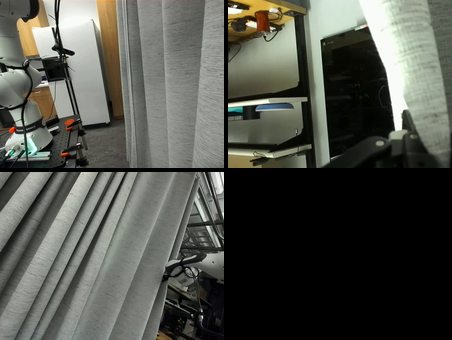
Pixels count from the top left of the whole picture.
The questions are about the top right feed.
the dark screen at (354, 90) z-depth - 163.0 centimeters.
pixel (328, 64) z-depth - 180.0 centimeters.
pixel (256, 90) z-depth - 228.1 centimeters.
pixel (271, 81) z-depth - 215.7 centimeters.
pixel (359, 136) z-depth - 158.6 centimeters.
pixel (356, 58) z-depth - 163.4 centimeters.
